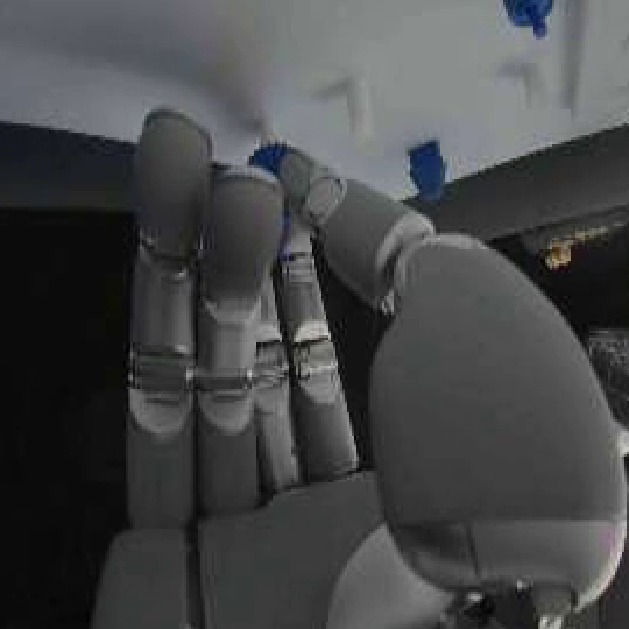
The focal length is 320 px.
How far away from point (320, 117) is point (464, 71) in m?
0.063

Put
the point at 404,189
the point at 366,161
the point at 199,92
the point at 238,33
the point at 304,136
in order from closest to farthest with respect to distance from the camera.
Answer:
the point at 238,33 → the point at 199,92 → the point at 304,136 → the point at 366,161 → the point at 404,189

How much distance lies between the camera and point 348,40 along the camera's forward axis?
0.279ft

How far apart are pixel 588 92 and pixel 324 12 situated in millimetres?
128

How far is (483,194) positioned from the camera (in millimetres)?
280

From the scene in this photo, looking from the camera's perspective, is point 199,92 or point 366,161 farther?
point 366,161

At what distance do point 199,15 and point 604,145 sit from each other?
0.948 ft

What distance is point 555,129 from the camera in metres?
0.139

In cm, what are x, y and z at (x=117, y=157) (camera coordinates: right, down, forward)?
(-9.6, -5.8, 12.9)

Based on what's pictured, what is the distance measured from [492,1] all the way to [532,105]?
0.256 feet

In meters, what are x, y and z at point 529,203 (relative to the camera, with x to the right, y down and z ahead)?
(0.276, -0.114, 0.333)

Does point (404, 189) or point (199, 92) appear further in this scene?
point (404, 189)

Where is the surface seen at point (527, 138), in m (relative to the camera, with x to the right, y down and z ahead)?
(0.129, -0.087, 0.152)

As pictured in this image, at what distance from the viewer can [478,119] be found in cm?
13.5

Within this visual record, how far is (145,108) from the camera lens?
3.89 inches

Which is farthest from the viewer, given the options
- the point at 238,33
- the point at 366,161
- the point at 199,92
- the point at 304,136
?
the point at 366,161

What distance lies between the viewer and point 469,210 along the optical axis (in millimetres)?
340

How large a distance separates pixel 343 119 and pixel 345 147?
2.6 centimetres

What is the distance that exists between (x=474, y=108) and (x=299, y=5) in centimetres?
9.8

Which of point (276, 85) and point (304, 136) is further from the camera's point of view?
point (304, 136)

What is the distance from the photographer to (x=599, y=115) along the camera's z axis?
11.5cm

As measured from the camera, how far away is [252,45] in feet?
0.269

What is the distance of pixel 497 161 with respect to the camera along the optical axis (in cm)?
18.6
